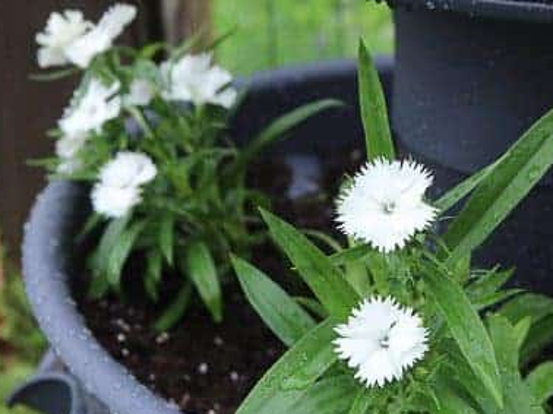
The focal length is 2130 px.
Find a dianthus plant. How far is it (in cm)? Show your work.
Pixel: (155, 157)
Opposite edges: (76, 10), (220, 318)
Span in the image = √((220 - 76)² + (318 - 10)²) = 340 px
Real span ≈ 14.5 cm
Distance = focal length · real span / span in the image = 2130 · 14.5 / 340 = 90.8 cm
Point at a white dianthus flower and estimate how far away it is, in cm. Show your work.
Pixel: (386, 204)
Opposite edges: (344, 231), (430, 174)
Span in the image = √((430 - 344)² + (231 - 174)²) = 103 px
Real span ≈ 3.4 cm
Distance = focal length · real span / span in the image = 2130 · 3.4 / 103 = 70.3 cm
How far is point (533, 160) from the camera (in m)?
0.73
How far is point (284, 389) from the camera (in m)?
0.72
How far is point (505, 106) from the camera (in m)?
0.81
